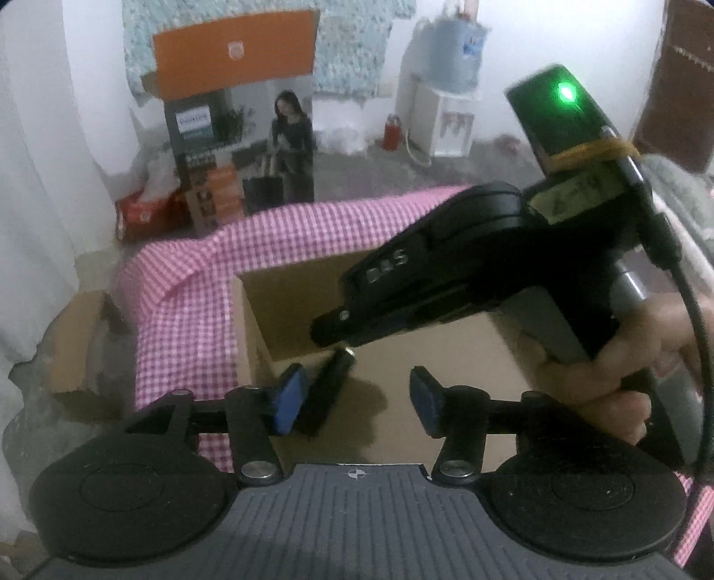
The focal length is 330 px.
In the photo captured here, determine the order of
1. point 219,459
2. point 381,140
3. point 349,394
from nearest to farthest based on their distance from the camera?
1. point 219,459
2. point 349,394
3. point 381,140

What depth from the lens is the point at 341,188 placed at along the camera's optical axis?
132.7 cm

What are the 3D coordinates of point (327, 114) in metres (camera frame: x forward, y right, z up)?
(1.481, -0.152, 0.896)

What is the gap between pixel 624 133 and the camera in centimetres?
192.7

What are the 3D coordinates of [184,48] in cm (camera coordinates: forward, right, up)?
(58.0, -43.5, 61.8)

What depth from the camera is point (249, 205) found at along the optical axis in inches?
40.95

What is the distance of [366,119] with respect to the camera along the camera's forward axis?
1561 mm

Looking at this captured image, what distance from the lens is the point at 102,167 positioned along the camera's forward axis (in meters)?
0.862

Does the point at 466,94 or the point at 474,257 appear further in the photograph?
the point at 466,94

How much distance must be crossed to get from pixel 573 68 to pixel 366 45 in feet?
4.626

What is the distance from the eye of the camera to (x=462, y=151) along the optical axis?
5.272 feet

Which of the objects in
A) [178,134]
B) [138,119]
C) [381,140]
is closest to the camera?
[178,134]

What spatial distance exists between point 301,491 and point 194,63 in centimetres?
94.5

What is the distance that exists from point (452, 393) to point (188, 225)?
1.163m

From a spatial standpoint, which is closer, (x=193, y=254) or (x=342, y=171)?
(x=193, y=254)

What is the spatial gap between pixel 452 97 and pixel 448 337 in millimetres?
1465

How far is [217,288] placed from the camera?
32.8 cm

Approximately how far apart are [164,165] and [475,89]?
148.2 cm

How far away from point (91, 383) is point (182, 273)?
518mm

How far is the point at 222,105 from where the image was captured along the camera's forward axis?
0.759m

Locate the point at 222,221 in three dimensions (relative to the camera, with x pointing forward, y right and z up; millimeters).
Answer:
(1037, -453, 248)

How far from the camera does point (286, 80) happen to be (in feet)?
2.570

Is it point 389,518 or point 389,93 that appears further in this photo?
point 389,93
